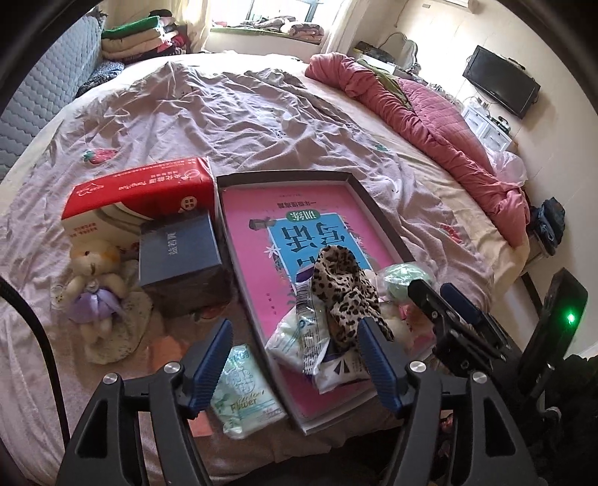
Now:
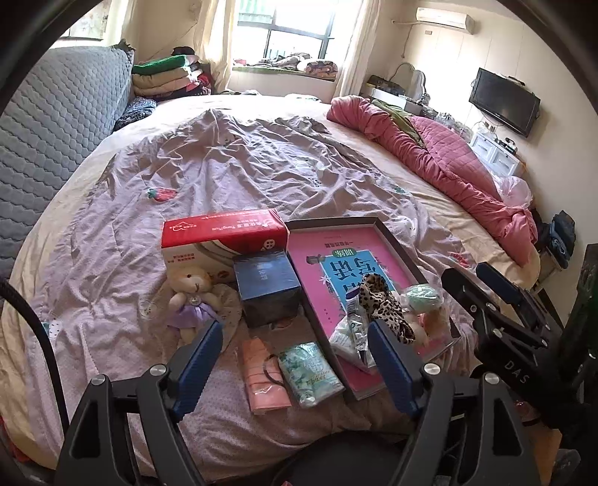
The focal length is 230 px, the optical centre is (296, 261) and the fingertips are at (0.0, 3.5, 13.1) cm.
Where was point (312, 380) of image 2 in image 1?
[238, 404]
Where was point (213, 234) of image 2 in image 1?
[117, 195]
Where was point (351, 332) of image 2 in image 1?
[300, 334]
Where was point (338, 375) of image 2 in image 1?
[279, 395]
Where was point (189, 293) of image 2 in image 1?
[86, 276]
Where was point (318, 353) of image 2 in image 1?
[250, 362]
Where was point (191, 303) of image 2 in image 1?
[89, 289]
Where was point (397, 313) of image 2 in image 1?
[371, 306]
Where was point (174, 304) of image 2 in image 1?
[70, 292]
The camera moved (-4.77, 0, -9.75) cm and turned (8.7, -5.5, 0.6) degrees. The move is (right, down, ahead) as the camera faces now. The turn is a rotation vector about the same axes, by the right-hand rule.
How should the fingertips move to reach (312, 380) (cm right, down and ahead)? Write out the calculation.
Match in image 1: (238, 404)
Lens distortion: too large to triangulate
Depth ≈ 23.2 cm
Right of the camera ≈ 1.8 cm
Down from the camera ≈ 13.2 cm
Offset = (right, down, depth) - fingertips = (1.8, 13.2, 23.2) - (0.0, 3.5, 13.1) = (1.8, 9.7, 10.1) cm
Would closing now pinch that exact spot? no
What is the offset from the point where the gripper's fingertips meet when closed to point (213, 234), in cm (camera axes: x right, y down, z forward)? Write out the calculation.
Match in image 1: (117, 195)
Lens distortion: too large to triangulate
Depth ≈ 28.6 cm
Right of the camera ≈ -10.9 cm
Down from the camera ≈ -3.6 cm
Offset = (right, down, depth) - fingertips = (-10.9, -3.6, 28.6) - (0.0, 3.5, 13.1) = (-10.9, -7.1, 15.5) cm
Would closing now pinch that exact spot? no
